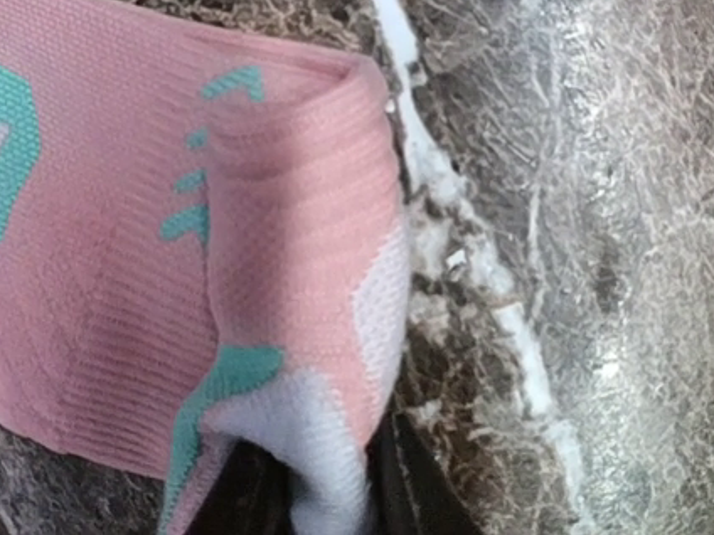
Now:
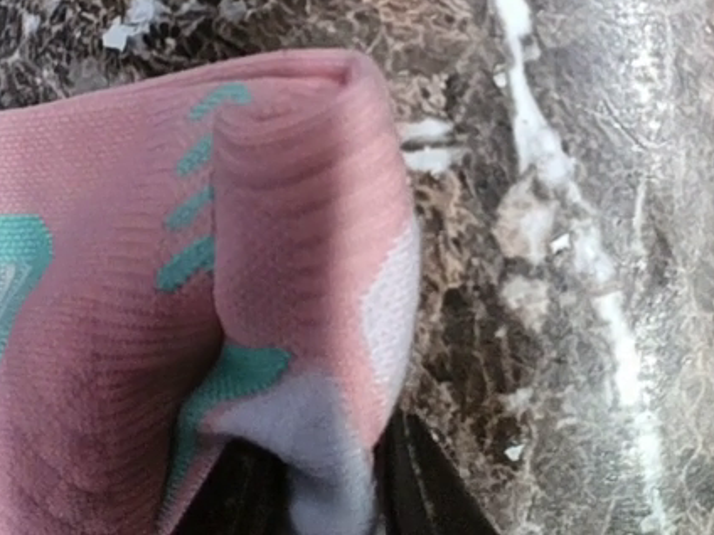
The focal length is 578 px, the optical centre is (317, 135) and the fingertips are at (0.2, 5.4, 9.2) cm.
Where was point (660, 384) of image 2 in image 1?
[572, 391]
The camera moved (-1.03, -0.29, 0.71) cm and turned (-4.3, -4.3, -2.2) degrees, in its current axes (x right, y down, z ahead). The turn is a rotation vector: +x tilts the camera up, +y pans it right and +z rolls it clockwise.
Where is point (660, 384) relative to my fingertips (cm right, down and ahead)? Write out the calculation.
Match in image 1: (572, 391)
Lens distortion: too large to triangulate
Depth by eye ≈ 8.9 cm
Right of the camera ≈ 6.5 cm
Down from the camera ≈ 4.7 cm
Offset = (right, down, depth) − fingertips = (6.5, 4.7, 8.9) − (0.2, 5.4, 9.2) = (6.3, -0.7, -0.3) cm
Between the fingers? no
